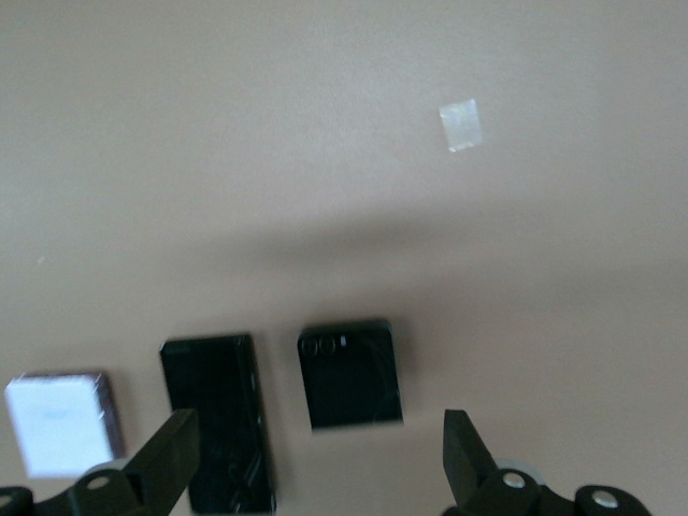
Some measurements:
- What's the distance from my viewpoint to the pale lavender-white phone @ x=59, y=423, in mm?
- 332mm
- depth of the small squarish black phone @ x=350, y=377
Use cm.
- 31.2cm
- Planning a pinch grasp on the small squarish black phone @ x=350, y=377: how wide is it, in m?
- 0.069m
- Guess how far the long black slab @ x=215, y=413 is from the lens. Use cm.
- 32.9cm
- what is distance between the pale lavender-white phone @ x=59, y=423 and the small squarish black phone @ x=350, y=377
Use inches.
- 9.4in
